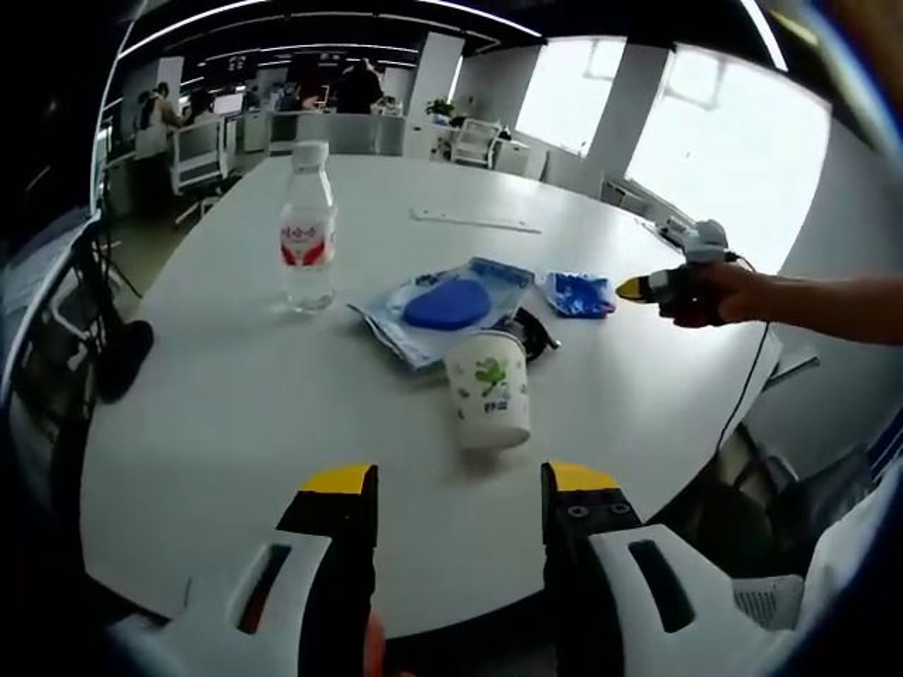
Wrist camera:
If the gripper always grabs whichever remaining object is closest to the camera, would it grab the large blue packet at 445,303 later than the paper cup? Yes.
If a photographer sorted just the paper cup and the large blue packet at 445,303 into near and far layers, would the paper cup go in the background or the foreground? The foreground.
